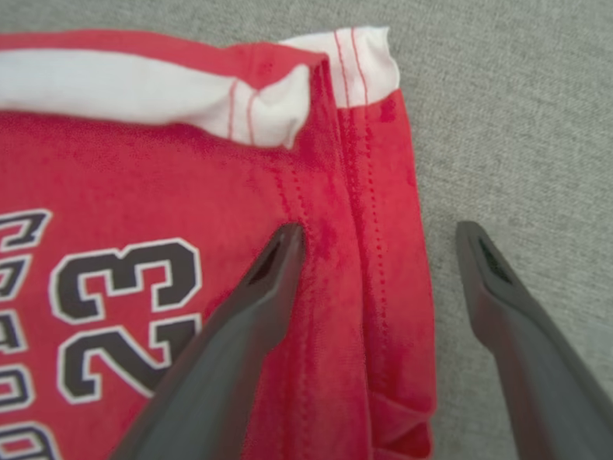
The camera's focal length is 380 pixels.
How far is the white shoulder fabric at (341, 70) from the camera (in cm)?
10.5
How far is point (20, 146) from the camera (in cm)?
9.6
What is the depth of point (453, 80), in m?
0.12
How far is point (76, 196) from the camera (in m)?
0.10
